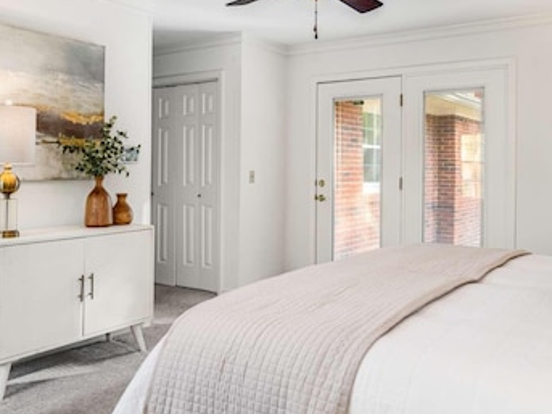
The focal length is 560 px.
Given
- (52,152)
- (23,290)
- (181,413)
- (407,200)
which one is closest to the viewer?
(181,413)

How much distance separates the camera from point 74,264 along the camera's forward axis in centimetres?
313

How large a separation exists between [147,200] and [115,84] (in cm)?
85

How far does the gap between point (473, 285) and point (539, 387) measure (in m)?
0.94

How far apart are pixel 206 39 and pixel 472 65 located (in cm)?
229

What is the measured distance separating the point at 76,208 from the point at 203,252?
169 centimetres

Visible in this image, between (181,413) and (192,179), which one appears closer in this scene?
(181,413)

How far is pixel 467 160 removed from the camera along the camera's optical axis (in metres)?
4.27

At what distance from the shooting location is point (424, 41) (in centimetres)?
437

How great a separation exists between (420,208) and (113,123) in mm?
2453

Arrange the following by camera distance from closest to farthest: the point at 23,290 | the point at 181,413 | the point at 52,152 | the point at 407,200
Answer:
the point at 181,413 < the point at 23,290 < the point at 52,152 < the point at 407,200

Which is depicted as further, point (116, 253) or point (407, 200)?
point (407, 200)

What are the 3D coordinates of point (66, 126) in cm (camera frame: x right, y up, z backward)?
(-125, 50, -350)

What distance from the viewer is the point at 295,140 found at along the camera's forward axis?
520cm

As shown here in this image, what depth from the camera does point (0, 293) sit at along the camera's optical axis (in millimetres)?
2834

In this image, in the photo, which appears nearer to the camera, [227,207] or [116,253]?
[116,253]

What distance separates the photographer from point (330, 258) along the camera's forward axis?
5.03 m

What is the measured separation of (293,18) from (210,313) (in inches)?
119

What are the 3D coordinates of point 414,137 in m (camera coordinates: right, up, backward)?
(1.16, 0.58, -4.51)

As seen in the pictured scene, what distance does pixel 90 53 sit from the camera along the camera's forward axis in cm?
361

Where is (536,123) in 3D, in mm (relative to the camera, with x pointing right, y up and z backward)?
(1919, 614, -3894)

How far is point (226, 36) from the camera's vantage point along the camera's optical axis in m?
4.78

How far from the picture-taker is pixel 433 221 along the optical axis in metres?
4.48
